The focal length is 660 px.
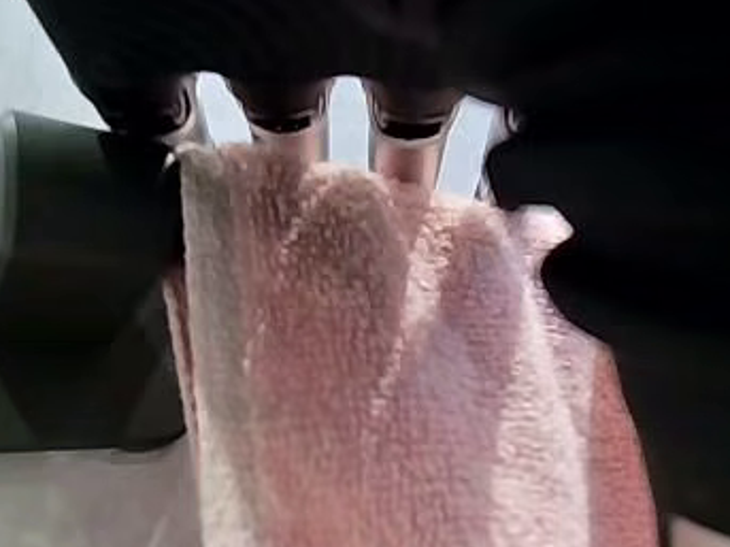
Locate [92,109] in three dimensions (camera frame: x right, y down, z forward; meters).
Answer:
(-0.079, -0.046, 0.203)

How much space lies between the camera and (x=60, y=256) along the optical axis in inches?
4.86

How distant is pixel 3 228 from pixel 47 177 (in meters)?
0.012

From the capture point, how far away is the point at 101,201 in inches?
4.75

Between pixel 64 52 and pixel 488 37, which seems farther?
pixel 64 52

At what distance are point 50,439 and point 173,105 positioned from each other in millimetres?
91

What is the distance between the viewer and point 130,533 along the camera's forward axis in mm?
166

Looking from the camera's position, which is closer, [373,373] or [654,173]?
[654,173]

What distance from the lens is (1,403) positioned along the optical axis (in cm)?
15.9

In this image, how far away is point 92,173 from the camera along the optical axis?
122 mm

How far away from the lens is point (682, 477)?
0.063 metres

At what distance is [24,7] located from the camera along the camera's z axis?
0.206 meters

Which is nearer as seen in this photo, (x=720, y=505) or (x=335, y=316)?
(x=720, y=505)

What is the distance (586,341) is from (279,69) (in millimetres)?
87

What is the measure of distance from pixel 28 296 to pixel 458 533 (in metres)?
0.097

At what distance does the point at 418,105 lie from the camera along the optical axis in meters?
0.112

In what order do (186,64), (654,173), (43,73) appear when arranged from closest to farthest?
(654,173) < (186,64) < (43,73)

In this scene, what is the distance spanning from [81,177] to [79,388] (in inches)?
2.75

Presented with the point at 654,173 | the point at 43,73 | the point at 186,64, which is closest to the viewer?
the point at 654,173

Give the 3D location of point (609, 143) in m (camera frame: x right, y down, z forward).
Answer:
(0.020, -0.010, 0.056)

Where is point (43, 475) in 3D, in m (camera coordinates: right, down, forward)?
(-0.081, 0.051, 0.162)

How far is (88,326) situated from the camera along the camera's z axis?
0.516 ft

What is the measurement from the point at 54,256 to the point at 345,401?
59 mm
